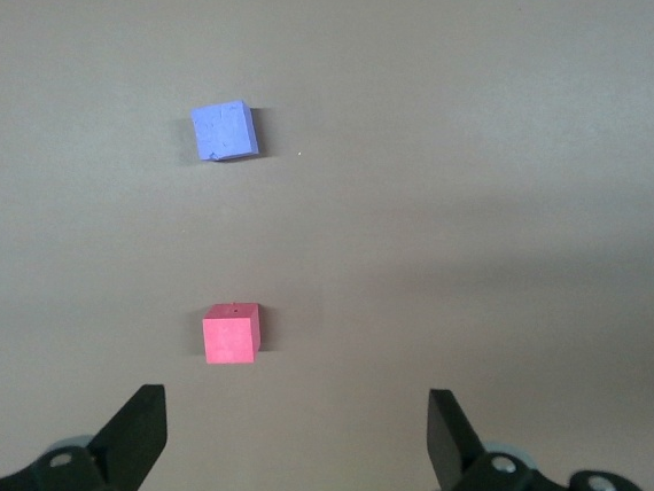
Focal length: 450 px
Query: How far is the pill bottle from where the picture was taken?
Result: I can't find the pill bottle in this picture.
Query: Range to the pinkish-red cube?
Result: 21.6 in.
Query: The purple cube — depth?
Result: 20.0 in.
